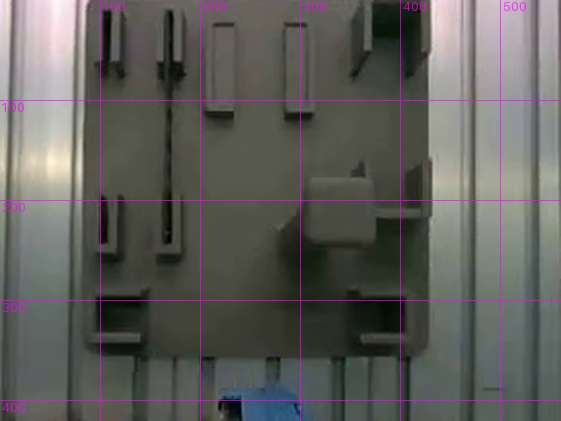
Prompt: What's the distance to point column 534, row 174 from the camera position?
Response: about 49.8 cm

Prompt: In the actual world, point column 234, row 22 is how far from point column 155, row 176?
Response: about 10.5 cm

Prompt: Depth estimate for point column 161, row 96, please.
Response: about 47.2 cm

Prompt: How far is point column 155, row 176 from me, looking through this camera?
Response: about 46.6 cm

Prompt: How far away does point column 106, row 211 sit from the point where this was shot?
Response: about 44.4 cm

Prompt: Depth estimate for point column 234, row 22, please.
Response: about 48.0 cm

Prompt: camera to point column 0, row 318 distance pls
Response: about 45.5 cm

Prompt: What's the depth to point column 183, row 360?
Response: about 46.1 cm

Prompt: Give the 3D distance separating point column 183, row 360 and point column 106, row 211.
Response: about 10.0 cm

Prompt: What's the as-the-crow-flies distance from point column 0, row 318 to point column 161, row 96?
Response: about 16.6 cm

